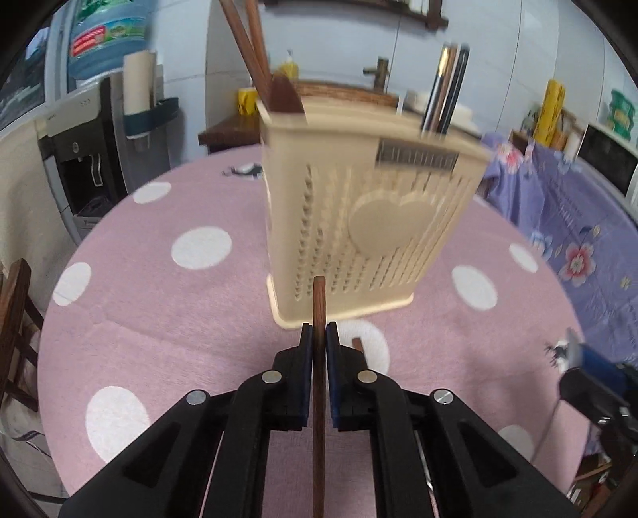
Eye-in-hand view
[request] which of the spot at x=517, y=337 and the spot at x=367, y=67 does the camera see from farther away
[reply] The spot at x=367, y=67.
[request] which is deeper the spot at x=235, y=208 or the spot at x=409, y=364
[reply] The spot at x=235, y=208.
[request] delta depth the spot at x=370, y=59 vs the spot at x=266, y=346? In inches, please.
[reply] ~21.1 inches.
